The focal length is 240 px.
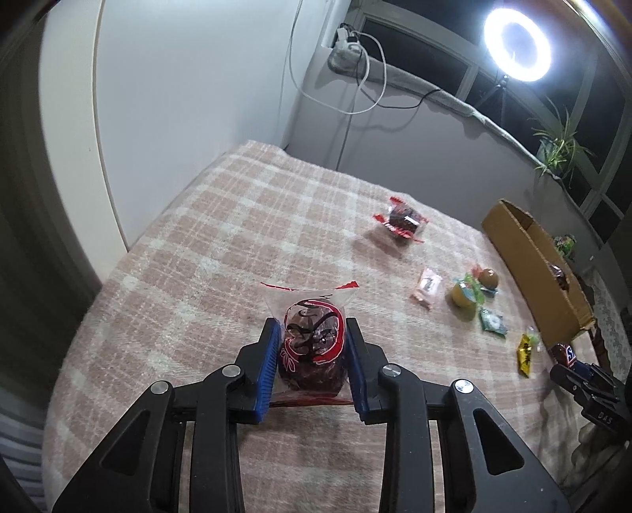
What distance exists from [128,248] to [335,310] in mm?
167

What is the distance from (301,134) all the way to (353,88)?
20.6 centimetres

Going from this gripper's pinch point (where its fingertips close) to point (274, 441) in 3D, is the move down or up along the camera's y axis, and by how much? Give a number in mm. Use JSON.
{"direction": "down", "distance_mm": 55}

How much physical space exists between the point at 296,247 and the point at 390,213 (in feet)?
0.36

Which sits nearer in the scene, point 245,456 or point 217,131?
point 245,456

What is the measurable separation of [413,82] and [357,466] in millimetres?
728

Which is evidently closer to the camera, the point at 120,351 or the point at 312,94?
the point at 120,351

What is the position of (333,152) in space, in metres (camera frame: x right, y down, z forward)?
(0.063, -0.324, 0.662)

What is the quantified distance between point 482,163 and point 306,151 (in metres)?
0.55

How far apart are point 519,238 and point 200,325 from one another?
0.39 meters

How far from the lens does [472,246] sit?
0.28 meters

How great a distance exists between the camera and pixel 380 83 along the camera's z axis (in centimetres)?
48.7

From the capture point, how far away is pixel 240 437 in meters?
0.09

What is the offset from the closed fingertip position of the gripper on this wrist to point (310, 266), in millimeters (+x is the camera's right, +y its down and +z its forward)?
(-1, -32, 51)

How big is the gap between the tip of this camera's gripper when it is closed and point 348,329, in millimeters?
31

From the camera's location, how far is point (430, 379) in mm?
140

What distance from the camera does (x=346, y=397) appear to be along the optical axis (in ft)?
0.31

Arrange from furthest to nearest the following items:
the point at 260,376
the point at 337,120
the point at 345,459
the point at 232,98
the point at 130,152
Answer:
the point at 337,120 → the point at 232,98 → the point at 130,152 → the point at 345,459 → the point at 260,376

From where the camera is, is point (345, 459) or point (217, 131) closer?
point (345, 459)

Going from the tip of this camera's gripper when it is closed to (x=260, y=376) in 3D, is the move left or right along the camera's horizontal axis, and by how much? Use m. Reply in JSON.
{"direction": "left", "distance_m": 0.017}

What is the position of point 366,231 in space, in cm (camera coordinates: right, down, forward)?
(5.4, -3.1, 23.3)

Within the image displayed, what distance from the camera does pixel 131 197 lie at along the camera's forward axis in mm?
140

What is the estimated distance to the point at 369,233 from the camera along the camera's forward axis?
23.2 cm

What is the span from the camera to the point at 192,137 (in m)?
0.19

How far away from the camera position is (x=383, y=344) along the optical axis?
0.15 m

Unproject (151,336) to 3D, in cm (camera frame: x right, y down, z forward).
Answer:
(-9.3, 4.3, 11.4)

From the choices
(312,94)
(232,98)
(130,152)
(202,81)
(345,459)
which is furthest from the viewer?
(312,94)
